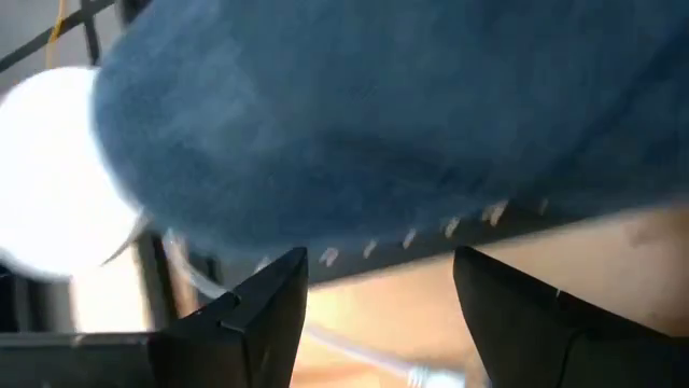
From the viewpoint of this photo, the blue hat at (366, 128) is 12.7 cm away.
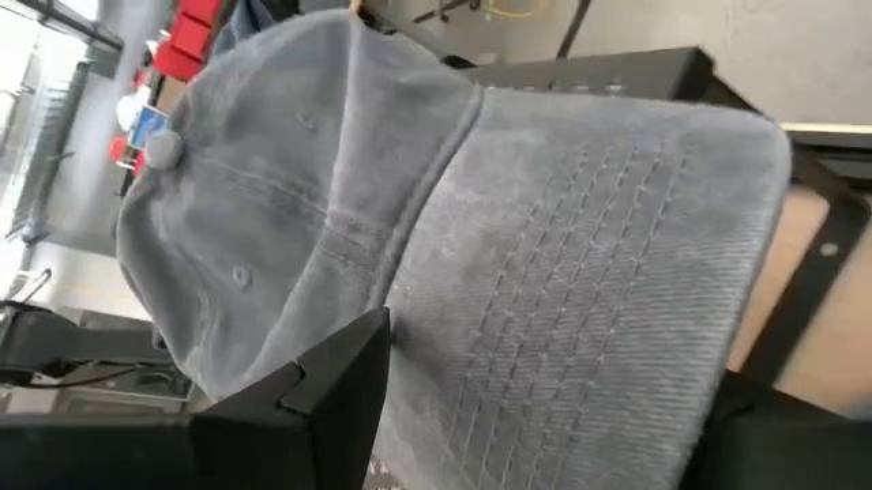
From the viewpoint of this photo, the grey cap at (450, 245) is 10.3 cm away.
